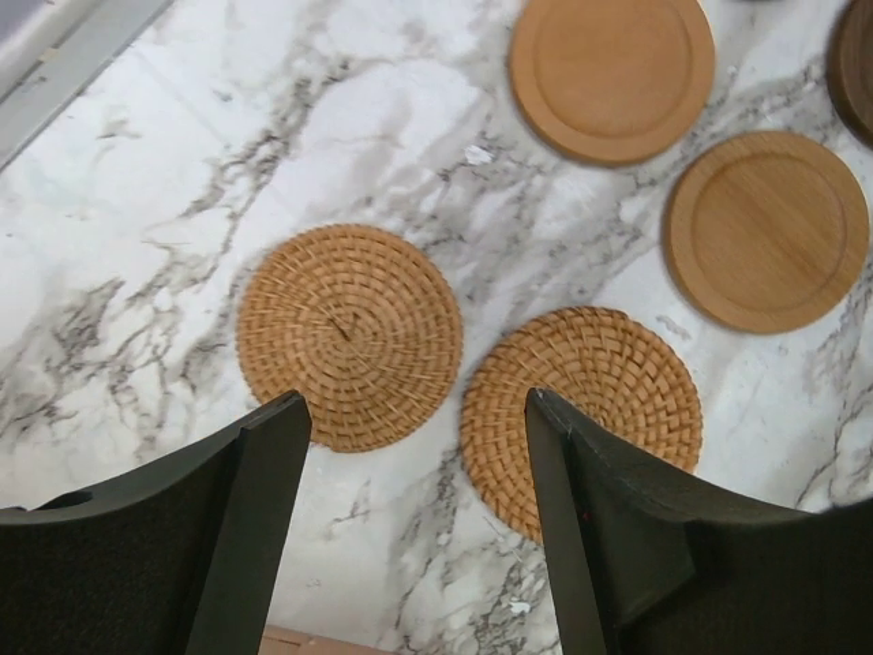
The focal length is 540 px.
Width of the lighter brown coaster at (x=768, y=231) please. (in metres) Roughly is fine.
0.09
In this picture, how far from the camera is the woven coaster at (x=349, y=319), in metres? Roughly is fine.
0.23
